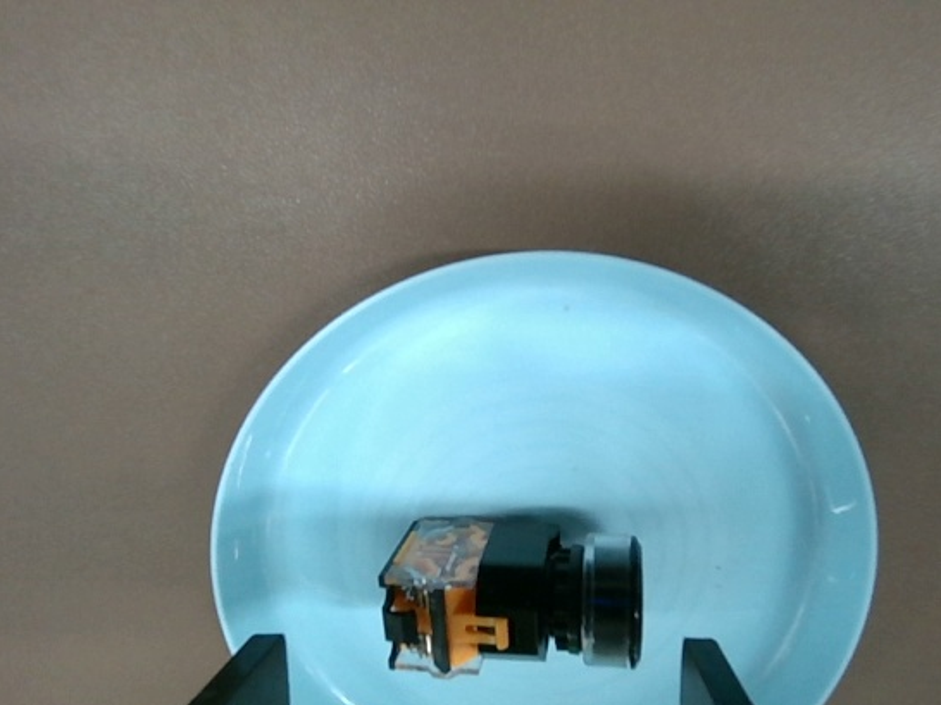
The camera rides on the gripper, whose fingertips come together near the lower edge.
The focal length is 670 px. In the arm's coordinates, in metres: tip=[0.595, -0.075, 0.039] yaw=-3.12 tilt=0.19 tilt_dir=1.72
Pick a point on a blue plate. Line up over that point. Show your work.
Blue plate: pixel (579, 388)
Spot straight below the gripper: (485, 654)
Gap right in the picture: about 0.028 m
Gap up in the picture: about 0.061 m
Picture right, in the arm's axes = (cos(yaw), sin(yaw)) = (cos(-3.12), sin(-3.12)) = (-1.000, -0.022)
Picture up, in the arm's axes = (-sin(yaw), cos(yaw)) = (0.022, -1.000)
Move = gap right * picture right + gap up * picture up = 0.028 * (-1.000, -0.022) + 0.061 * (0.022, -1.000) = (-0.027, -0.062) m
Goal = tip + move = (0.595, -0.075) + (-0.027, -0.062) = (0.568, -0.137) m
Length of the move = sqrt((-0.027)^2 + (-0.062)^2) = 0.068 m
Lined up before moving (within 0.02 m)? 0.068 >= 0.02, so no
